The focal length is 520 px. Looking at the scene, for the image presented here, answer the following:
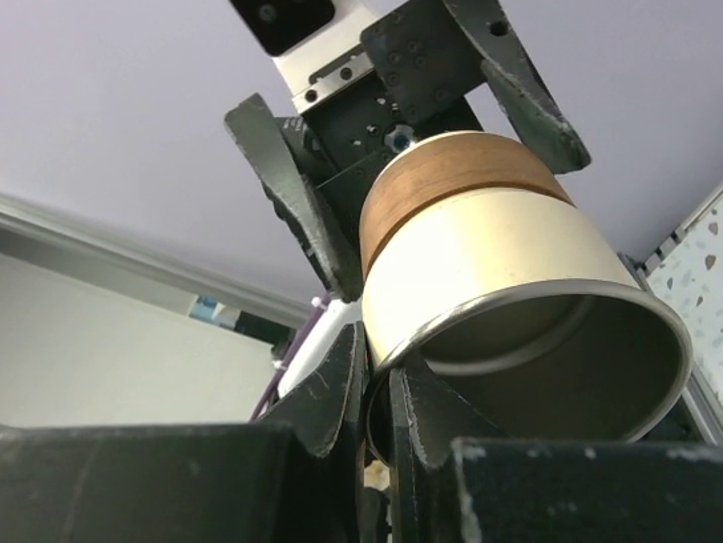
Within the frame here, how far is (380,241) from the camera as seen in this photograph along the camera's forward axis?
14.1 centimetres

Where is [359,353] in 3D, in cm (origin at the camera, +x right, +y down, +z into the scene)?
(0.0, 1.8, 11.7)

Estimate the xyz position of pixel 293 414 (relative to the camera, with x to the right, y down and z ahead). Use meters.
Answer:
(-0.011, 0.023, 0.083)

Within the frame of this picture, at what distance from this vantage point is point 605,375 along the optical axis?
152 mm

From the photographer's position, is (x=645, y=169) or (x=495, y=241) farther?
(x=645, y=169)

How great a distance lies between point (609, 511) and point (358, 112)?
0.811 feet

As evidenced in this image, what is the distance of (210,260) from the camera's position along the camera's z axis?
0.793 meters

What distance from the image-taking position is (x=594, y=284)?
10.8 cm

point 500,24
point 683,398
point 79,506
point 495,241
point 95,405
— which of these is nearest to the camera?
point 79,506

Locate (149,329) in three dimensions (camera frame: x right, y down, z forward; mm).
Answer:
(-974, 266, 2437)

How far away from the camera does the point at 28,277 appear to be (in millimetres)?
2405

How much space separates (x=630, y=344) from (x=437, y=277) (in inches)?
2.73

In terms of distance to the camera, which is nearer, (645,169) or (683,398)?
(683,398)

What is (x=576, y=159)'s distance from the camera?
16.2cm

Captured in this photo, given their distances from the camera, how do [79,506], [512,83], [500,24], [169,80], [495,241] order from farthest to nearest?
1. [169,80]
2. [500,24]
3. [512,83]
4. [495,241]
5. [79,506]

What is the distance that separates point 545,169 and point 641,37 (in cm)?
54.3

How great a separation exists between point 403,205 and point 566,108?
56.5cm

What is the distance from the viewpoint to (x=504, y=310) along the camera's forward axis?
0.532ft

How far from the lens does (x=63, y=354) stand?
2.246 m

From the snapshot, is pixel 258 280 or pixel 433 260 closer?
pixel 433 260

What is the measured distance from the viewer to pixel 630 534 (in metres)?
0.029

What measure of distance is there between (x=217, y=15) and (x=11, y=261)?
7.728ft

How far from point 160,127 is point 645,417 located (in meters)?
0.660
